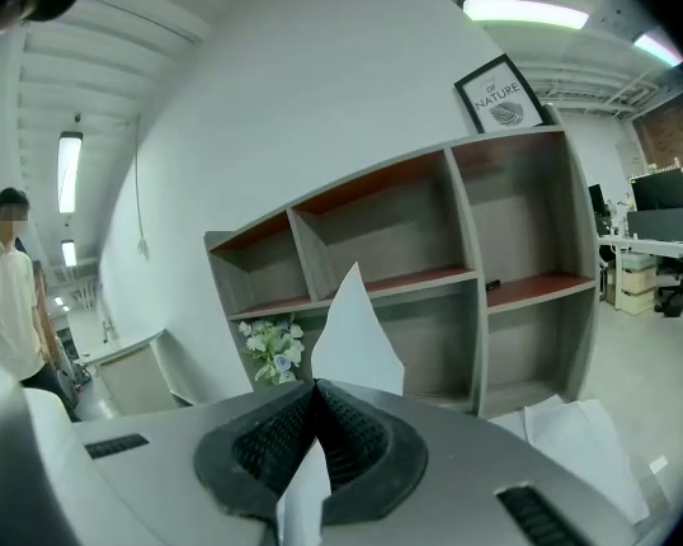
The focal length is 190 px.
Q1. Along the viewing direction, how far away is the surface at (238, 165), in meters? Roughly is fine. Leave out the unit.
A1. 0.56

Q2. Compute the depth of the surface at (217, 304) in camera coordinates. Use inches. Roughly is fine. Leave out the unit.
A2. 27

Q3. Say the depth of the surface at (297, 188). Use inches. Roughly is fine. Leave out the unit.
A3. 20

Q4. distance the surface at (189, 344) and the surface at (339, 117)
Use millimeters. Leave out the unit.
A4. 1248

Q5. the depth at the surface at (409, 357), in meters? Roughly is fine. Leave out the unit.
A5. 0.47

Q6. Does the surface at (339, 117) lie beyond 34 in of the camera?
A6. no

